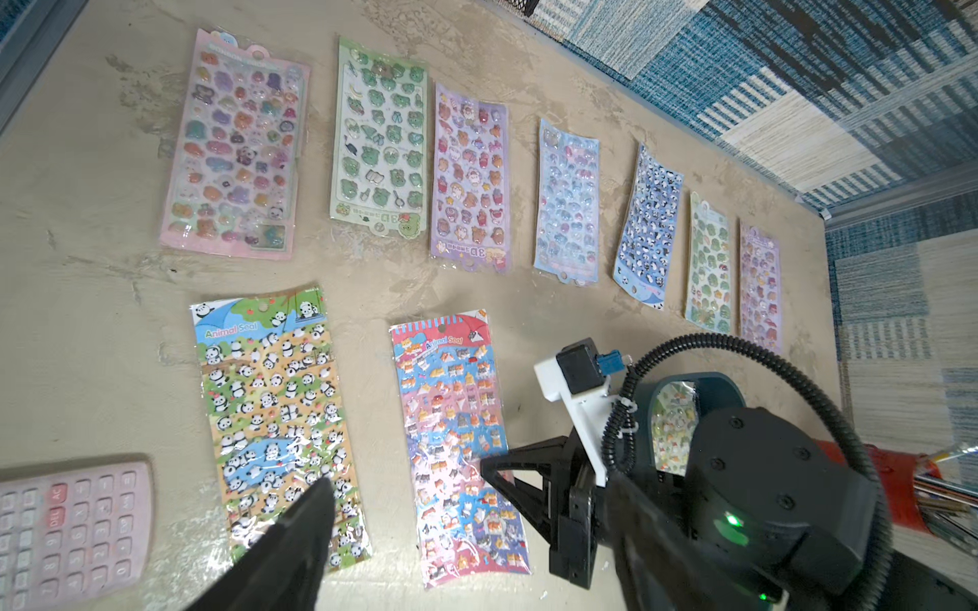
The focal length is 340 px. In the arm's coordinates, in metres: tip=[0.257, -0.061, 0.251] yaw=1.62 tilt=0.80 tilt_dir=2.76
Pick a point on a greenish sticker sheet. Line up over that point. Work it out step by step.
Greenish sticker sheet: at (378, 196)
Where the gripper would land: (369, 418)
Offset right in the picture ≈ -0.004 m
Offset up in the picture ≈ 0.201 m
Picture right, in the arm's axes = (cos(yaw), sin(yaw)) = (cos(1.62), sin(1.62)) = (-0.049, 0.999)
Picture up, in the arm's axes = (-sin(yaw), cos(yaw)) = (-0.999, -0.049)
Move = offset right · picture right + offset up · picture up = -0.004 · (-0.049, 0.999) + 0.201 · (-0.999, -0.049) = (-0.201, -0.014) m
Target = tip + move = (0.257, -0.061) + (-0.201, -0.014) = (0.056, -0.075) m
Distance to move = √((-0.201)² + (-0.014)²) = 0.201 m
Already lined up (within 0.02 m)? 0.201 ≥ 0.02, so no
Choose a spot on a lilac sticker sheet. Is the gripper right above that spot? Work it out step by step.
Lilac sticker sheet: at (470, 198)
Where the gripper would land: (369, 418)
Offset right in the picture ≈ 0.095 m
Offset up in the picture ≈ 0.219 m
Picture right, in the arm's axes = (cos(yaw), sin(yaw)) = (cos(1.62), sin(1.62)) = (-0.049, 0.999)
Picture up, in the arm's axes = (-sin(yaw), cos(yaw)) = (-0.999, -0.049)
Move = offset right · picture right + offset up · picture up = 0.095 · (-0.049, 0.999) + 0.219 · (-0.999, -0.049) = (-0.223, 0.084) m
Target = tip + move = (0.257, -0.061) + (-0.223, 0.084) = (0.034, 0.023) m
Distance to move = √((-0.223)² + 0.084²) = 0.238 m
Lined up (within 0.02 m)? 0.238 ≥ 0.02, so no
